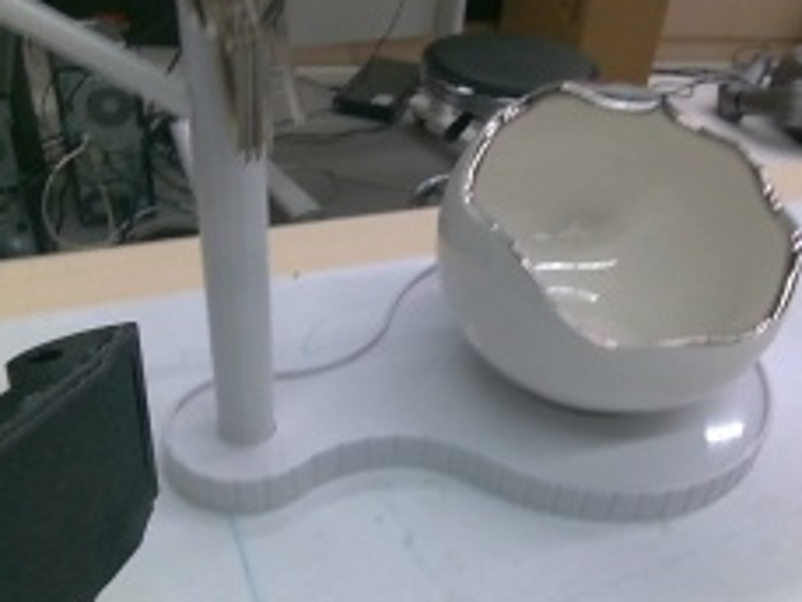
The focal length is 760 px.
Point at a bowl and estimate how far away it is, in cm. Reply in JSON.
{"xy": [621, 239], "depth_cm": 34.1}
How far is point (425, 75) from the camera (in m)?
1.319
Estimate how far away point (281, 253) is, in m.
0.428
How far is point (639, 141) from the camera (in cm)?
31.6
